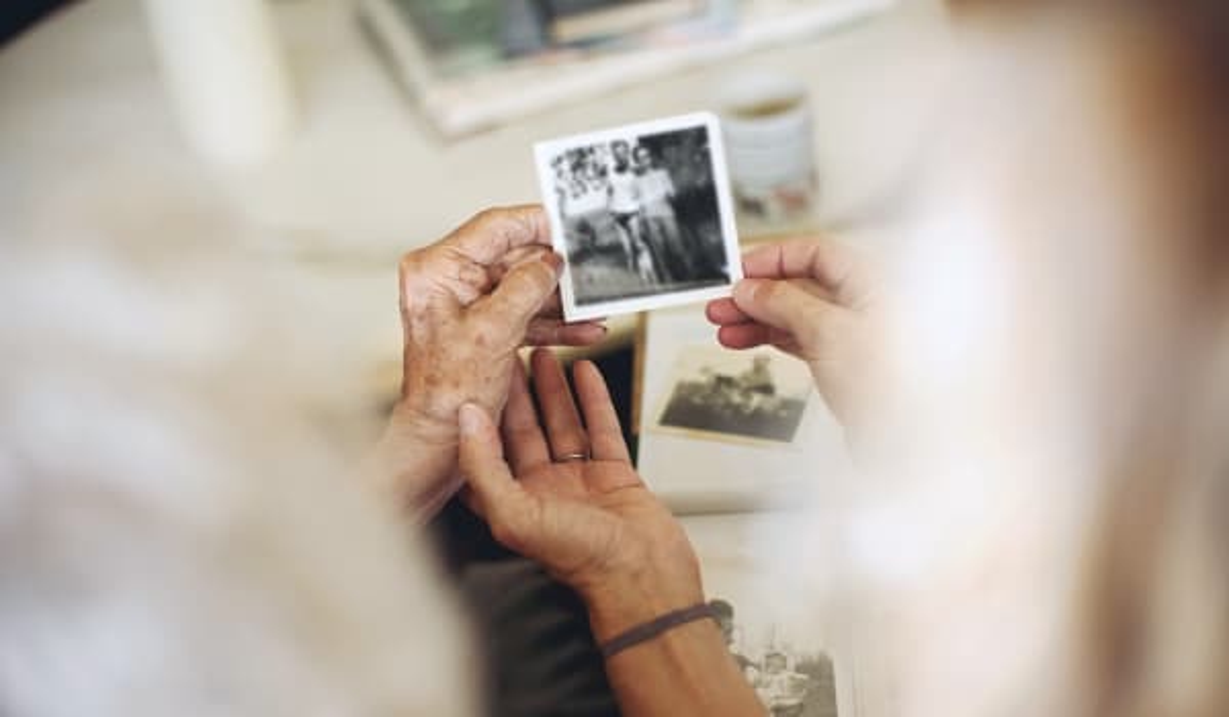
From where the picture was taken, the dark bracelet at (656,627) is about 90.1 centimeters away.
